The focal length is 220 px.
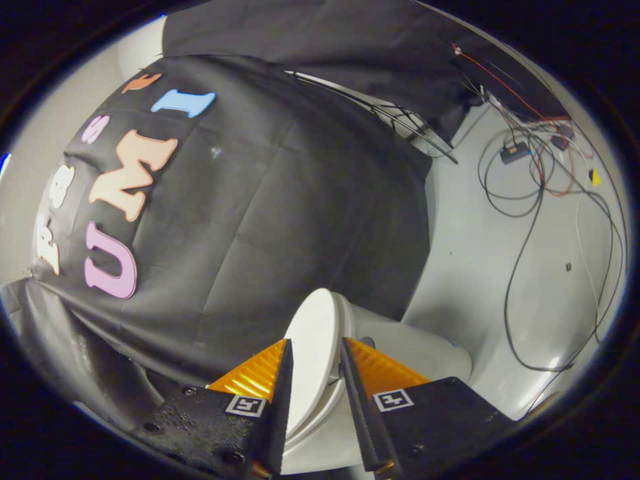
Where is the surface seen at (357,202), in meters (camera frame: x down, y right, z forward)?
(-0.113, 0.099, 0.550)

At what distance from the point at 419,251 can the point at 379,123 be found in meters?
0.499

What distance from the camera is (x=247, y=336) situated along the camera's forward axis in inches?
20.25

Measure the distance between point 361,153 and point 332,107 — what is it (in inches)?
8.33

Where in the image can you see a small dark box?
[513,152]

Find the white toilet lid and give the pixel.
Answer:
[312, 347]

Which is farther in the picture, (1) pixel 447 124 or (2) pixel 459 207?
(1) pixel 447 124

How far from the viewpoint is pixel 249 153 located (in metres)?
0.517

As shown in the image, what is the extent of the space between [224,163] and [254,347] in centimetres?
59.8

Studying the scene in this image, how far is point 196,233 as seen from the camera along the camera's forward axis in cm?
50.4

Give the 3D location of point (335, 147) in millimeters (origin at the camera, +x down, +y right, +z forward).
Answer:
(-291, 42, 540)

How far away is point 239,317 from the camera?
0.513 m

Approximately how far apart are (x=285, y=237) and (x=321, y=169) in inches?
8.77

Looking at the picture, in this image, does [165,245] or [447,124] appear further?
[447,124]

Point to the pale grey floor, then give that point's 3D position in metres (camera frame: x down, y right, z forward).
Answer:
(465, 254), at (0.038, 0.357, 0.437)

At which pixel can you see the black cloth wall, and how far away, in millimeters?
(285,220), 524 millimeters

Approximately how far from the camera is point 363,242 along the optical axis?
1.814 feet

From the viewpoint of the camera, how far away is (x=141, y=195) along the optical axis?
480 mm

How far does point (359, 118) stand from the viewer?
1.885 feet

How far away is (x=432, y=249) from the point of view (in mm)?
581
